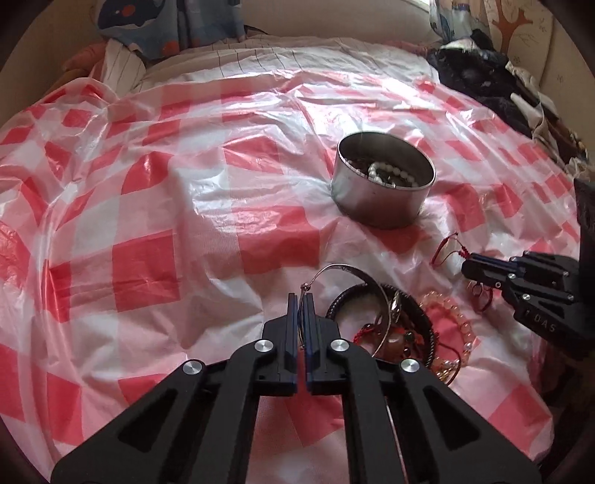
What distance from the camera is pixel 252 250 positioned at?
5.65 inches

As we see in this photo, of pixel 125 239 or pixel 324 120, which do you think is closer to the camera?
pixel 125 239

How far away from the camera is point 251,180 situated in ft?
0.608

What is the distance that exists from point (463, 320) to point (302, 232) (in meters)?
0.150

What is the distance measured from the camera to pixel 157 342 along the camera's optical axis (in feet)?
0.393

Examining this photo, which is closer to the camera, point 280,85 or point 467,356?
point 467,356

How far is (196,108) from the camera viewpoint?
1.031 feet

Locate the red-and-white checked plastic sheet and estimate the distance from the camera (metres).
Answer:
(148,224), 0.156 metres

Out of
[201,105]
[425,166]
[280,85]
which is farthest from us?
[280,85]

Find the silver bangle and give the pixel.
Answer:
(350, 273)

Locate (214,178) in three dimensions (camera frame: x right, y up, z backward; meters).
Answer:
(-0.066, 0.051, -0.173)

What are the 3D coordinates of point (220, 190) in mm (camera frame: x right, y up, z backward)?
(-57, 40, -166)

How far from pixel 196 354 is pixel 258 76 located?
45.7 centimetres

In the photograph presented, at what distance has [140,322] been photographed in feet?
0.405

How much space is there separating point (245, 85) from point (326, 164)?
10.58 inches

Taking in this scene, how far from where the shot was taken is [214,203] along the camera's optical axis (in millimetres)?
156

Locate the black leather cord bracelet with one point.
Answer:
(420, 312)

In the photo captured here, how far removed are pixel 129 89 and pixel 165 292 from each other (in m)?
0.613

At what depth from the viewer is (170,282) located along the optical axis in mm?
138

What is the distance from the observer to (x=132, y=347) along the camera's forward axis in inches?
4.46
